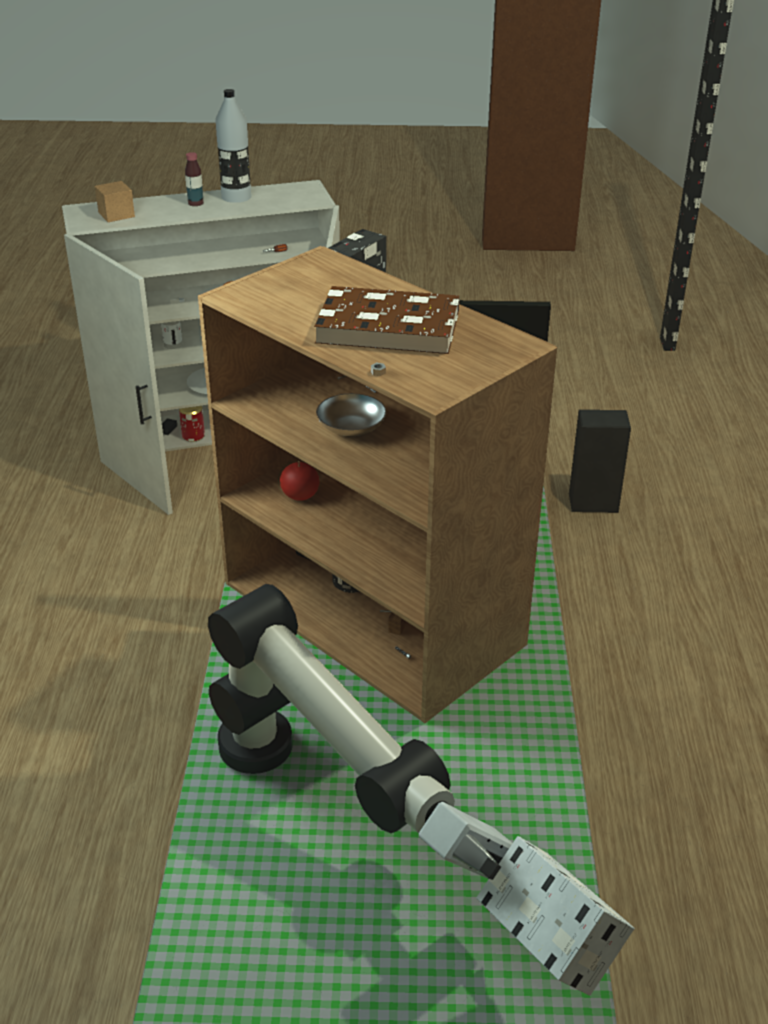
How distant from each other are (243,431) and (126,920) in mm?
1071

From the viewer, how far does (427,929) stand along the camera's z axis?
168.2cm

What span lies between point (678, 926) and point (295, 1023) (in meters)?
1.161

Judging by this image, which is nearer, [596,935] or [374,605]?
[596,935]

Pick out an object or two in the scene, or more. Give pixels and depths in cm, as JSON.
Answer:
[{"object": "bowl", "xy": [351, 414], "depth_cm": 200.6}, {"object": "book", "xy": [388, 319], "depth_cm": 180.7}]

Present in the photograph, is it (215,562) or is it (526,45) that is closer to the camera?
(215,562)

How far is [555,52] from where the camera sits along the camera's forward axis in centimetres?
461.7

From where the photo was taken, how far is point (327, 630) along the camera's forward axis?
7.105 feet

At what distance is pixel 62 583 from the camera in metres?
3.333

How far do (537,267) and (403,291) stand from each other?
3214mm

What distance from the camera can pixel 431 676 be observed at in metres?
1.944

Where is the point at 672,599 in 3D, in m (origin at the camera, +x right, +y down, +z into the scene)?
(0.783, 0.238, 3.289)

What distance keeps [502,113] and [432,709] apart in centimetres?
337.3

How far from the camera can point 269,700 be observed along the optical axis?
184.9 centimetres

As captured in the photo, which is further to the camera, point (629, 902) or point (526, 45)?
point (526, 45)

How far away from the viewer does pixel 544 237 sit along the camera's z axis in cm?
506.2

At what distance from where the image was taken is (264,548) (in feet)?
7.575

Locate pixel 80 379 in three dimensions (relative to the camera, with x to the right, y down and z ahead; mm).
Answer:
(-1058, -462, 4224)
